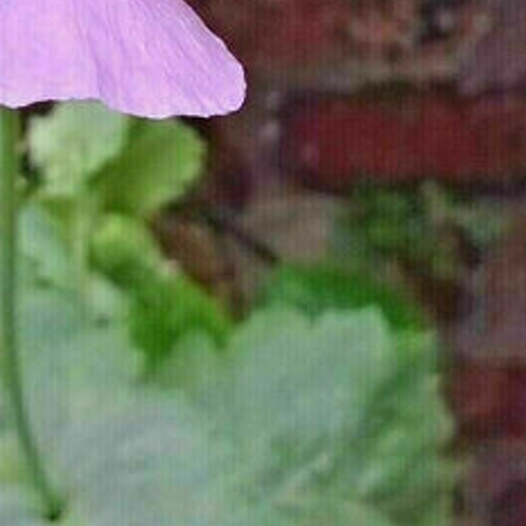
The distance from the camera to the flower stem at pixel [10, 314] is 37 cm.
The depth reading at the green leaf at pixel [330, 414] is 44 cm.
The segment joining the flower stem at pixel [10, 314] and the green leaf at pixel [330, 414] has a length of 9 cm.
